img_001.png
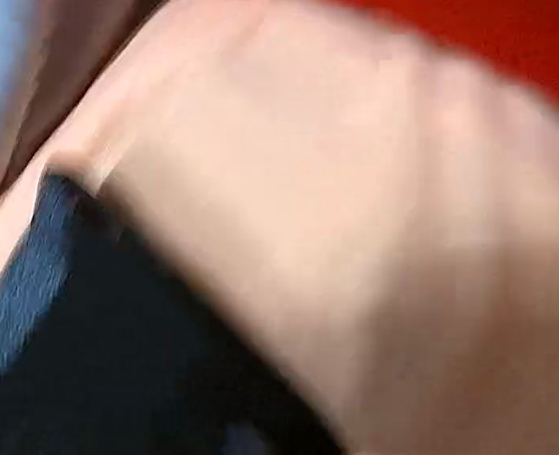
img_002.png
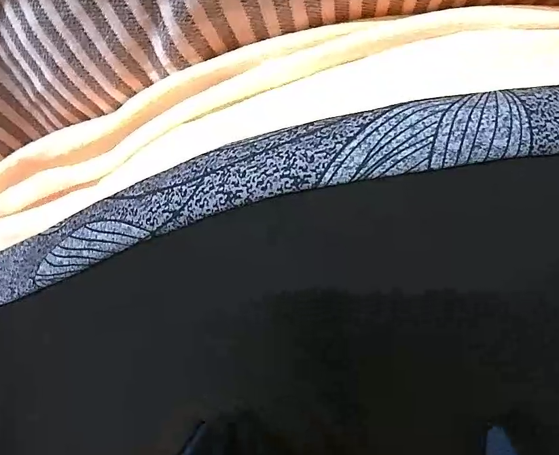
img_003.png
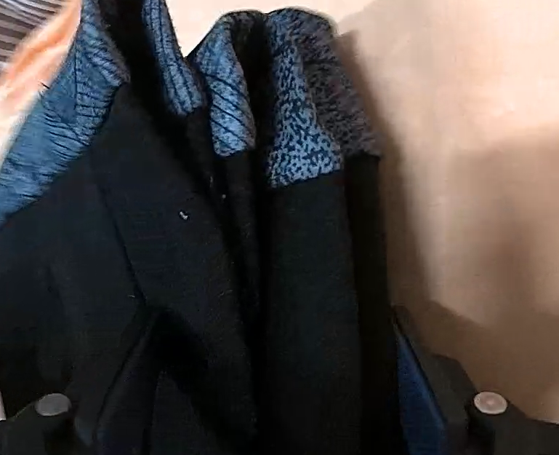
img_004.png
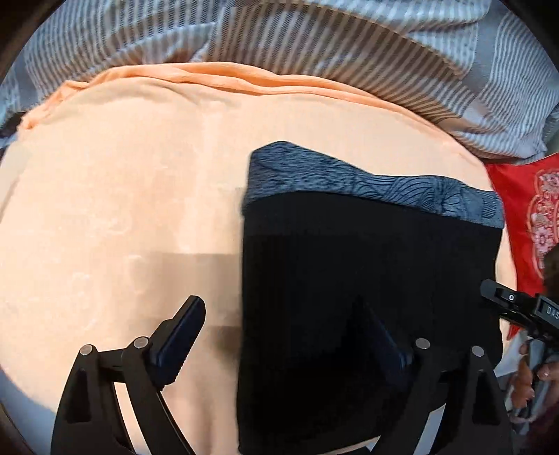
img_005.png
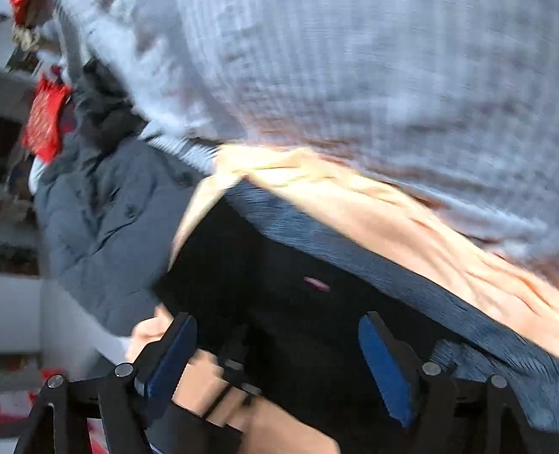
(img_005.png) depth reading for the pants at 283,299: 27 centimeters
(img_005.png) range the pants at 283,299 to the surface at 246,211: 11 centimeters
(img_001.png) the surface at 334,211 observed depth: 16 centimeters
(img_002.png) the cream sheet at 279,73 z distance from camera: 18 centimeters
